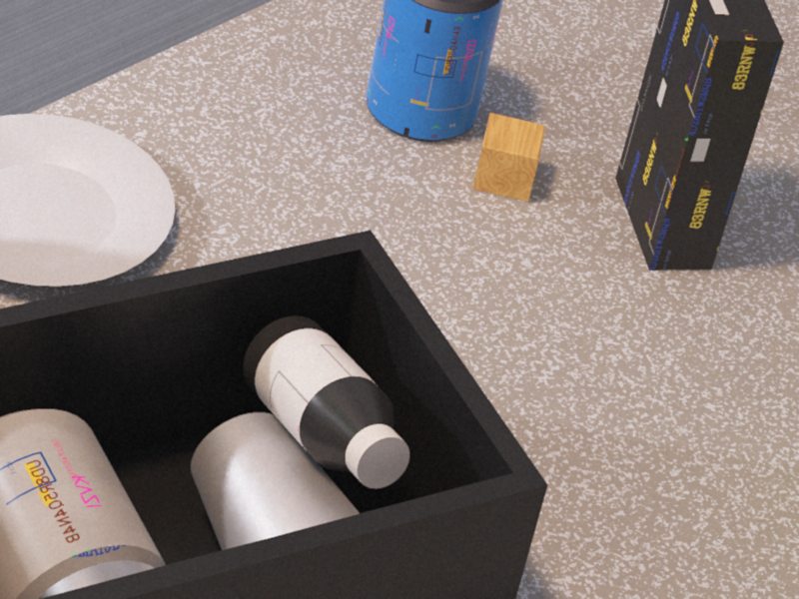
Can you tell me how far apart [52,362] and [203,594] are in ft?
0.618

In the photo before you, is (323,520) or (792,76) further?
(792,76)

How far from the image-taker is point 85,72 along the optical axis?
1945mm

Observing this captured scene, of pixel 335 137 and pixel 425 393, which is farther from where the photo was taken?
pixel 335 137

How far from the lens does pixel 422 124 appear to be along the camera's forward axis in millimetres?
1656

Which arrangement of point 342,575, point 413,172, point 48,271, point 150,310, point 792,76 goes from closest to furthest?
point 342,575, point 150,310, point 48,271, point 413,172, point 792,76

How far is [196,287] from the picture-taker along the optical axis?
4.454 ft

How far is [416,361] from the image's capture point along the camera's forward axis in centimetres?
136.3

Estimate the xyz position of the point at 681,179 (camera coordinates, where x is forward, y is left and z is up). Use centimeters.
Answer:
(156.1, -17.0, 7.2)

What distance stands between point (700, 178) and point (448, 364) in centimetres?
29.2

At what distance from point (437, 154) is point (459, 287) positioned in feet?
0.414

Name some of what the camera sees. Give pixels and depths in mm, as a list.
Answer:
- bottle (326, 400): 1320 mm
- box (695, 126): 1534 mm

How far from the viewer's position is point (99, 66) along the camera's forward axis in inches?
76.92

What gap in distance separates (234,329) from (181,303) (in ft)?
0.146

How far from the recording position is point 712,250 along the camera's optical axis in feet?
5.273

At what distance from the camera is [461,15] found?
1600 millimetres

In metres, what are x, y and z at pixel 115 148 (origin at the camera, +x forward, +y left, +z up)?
(1.596, 0.175, 0.093)

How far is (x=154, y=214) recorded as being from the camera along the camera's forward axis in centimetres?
155.7
